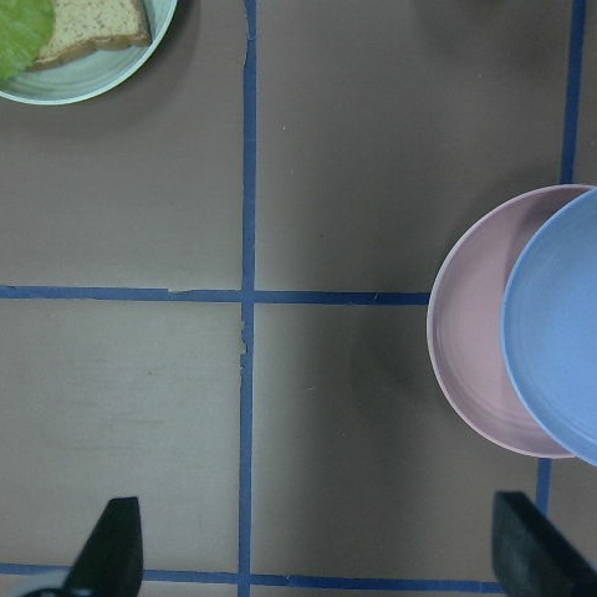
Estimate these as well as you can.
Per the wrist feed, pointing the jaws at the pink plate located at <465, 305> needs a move up.
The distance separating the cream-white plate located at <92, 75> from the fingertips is 15.3 in.
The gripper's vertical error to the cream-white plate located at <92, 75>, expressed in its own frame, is 7.7 in up.
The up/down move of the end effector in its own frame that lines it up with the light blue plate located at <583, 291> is 1.3 in up.
